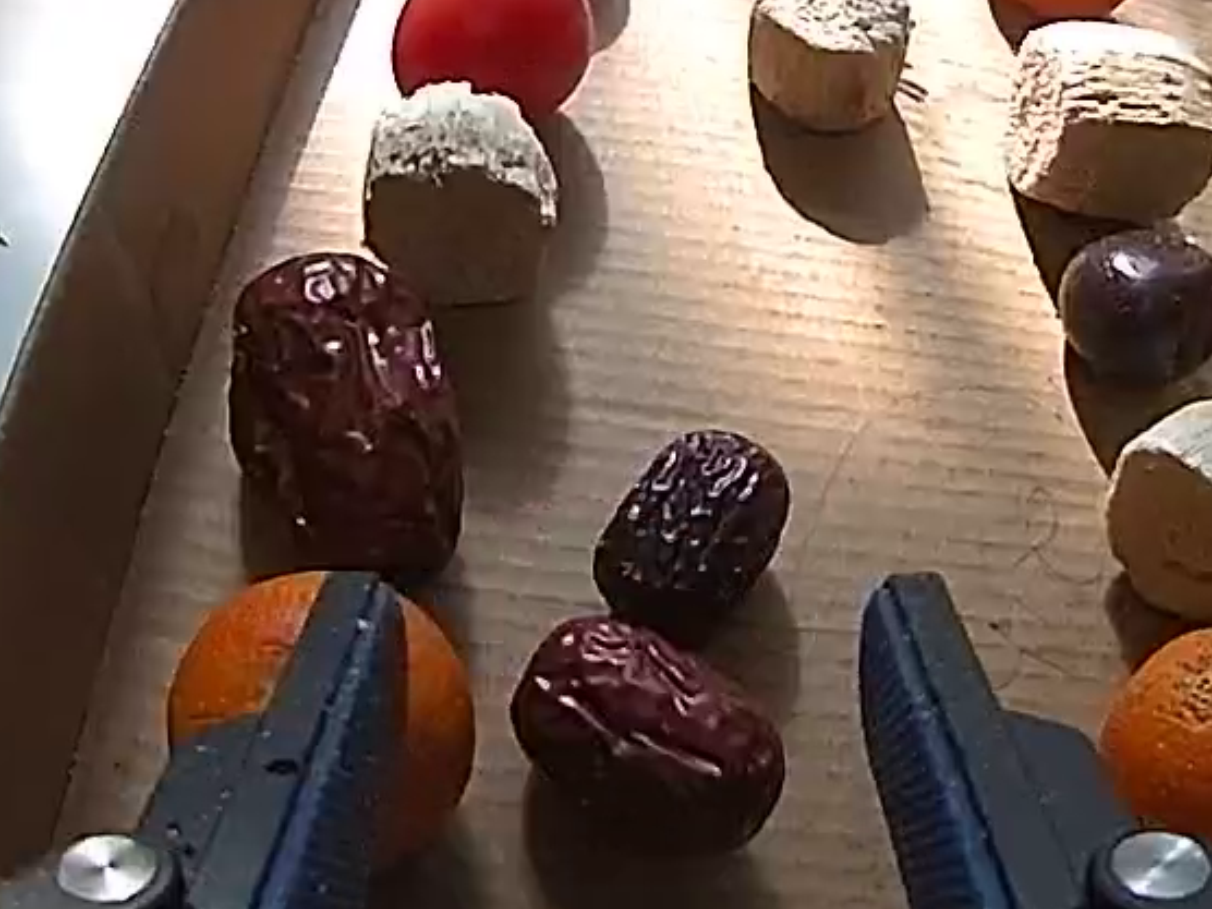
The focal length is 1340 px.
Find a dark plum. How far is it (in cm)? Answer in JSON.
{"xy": [1147, 304], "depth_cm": 18.8}
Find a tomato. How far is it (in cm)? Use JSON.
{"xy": [493, 27], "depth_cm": 19.6}
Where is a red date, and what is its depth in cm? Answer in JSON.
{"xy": [650, 735], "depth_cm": 13.6}
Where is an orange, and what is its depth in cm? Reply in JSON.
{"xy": [238, 646], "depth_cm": 13.4}
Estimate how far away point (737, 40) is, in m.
0.24
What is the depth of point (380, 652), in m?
0.11
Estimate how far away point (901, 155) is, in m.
0.23
